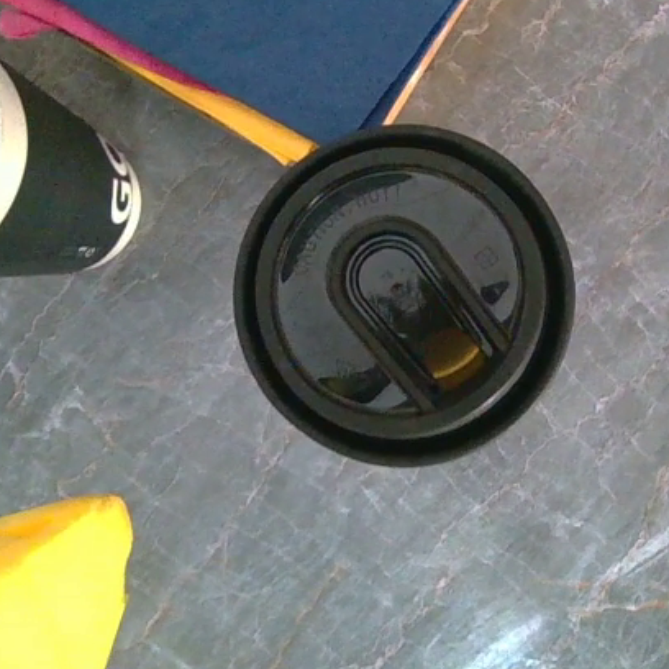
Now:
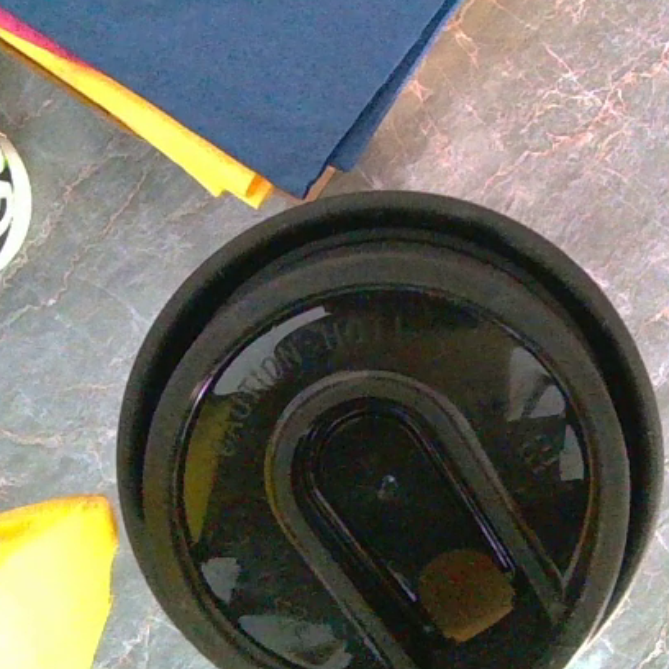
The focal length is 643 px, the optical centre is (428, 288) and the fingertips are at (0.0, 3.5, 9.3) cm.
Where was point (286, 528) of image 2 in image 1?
[345, 311]
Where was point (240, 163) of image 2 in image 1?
[301, 135]
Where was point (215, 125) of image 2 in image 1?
[284, 113]
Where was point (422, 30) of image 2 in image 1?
[418, 46]
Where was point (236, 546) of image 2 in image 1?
[314, 331]
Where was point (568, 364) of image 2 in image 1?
[502, 206]
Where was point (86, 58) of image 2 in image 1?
[198, 80]
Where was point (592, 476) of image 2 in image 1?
[521, 274]
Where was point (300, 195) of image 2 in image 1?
[341, 140]
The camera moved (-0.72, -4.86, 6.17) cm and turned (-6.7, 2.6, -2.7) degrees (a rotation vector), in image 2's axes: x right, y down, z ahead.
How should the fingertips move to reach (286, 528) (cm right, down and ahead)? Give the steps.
In image 1: (345, 311)
Lens distortion: small
With the camera's turn undone = (345, 311) rotated by (6.7, -2.6, 2.7) degrees = (316, 231)
Shift in y = 231 - 528 = -297 px
Pixels from centre = 231 - 288 = -57 px
Depth = (focal length × move down - pixels from centre × move ahead) / shift = (643 × (-4.86) - (-57) × 6.17) / (-297) = (-3124.98 - (-351.69)) / (-297) = -2773.29 / (-297) = 9.3 cm
Right of the camera = (x - centre x) × depth / focal length = (286 - 428) × 9.3 / 643 = -2.1 cm
Down from the camera = (y - centre y) × depth / focal length = (528 - 288) × 9.3 / 643 = 3.5 cm
Offset = (right, down, depth) - fingertips = (-2.1, 3.5, 9.3) - (0.0, 3.5, 9.3) = (-2.1, 0.0, 0.0) cm
Between the fingers? maybe
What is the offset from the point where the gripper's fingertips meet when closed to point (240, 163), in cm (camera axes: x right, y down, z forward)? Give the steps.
In image 1: (301, 135)
Lens distortion: small
With the camera's turn undone = (301, 135) rotated by (6.7, -2.6, 2.7) degrees = (275, 44)
Shift in y = 44 - 163 = -119 px
Pixels from centre = 44 - 288 = -244 px
Depth = (focal length × move down - pixels from centre × move ahead) / shift = (643 × (-4.86) - (-244) × 6.17) / (-119) = (-3124.98 - (-1505.48)) / (-119) = -1619.5 / (-119) = 13.6 cm
Right of the camera = (x - centre x) × depth / focal length = (240 - 428) × 13.6 / 643 = -4.0 cm
Down from the camera = (y - centre y) × depth / focal length = (163 - 288) × 13.6 / 643 = -2.6 cm
Offset = (right, down, depth) - fingertips = (-4.0, -2.6, 13.6) - (0.0, 3.5, 9.3) = (-4.0, -6.1, 4.3) cm
Between the fingers? no
